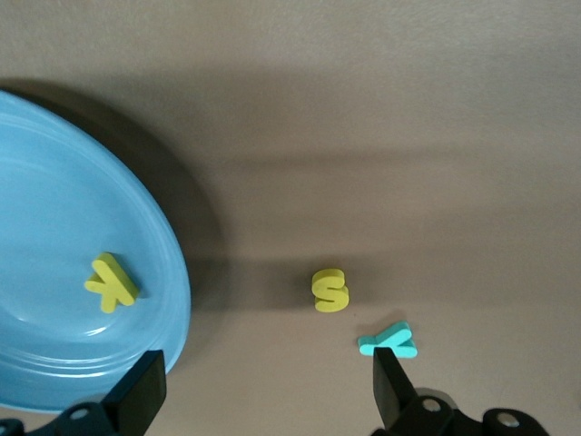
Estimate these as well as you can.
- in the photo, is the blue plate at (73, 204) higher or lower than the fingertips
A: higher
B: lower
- A
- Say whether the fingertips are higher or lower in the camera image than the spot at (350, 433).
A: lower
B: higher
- B
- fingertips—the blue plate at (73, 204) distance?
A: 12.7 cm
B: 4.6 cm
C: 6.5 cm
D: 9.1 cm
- A
